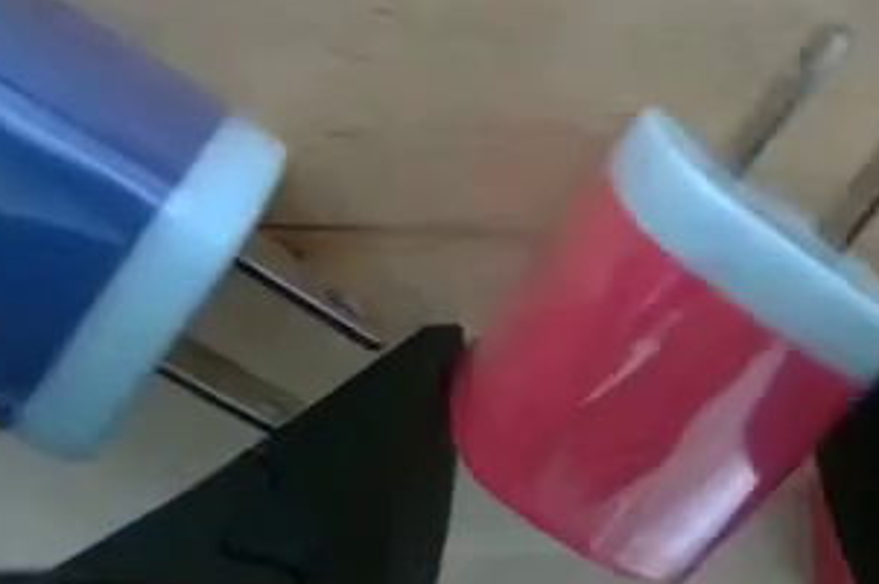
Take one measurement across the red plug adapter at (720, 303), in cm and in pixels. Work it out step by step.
Real size ≈ 3.0 cm
Opposite edges: (583, 195), (847, 403)
Size in pixels = sqrt((847 - 583)^2 + (403 - 195)^2) = 336 px
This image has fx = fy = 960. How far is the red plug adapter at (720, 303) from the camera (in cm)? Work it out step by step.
Depth = focal length * real size / size in pixels = 960 * 3.0 / 336 = 8.6 cm
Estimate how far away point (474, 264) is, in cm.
10.4
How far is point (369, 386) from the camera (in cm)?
8.8
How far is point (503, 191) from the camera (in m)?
0.101
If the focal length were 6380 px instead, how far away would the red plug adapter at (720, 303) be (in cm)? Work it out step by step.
Depth = focal length * real size / size in pixels = 6380 * 3.0 / 336 = 57.0 cm
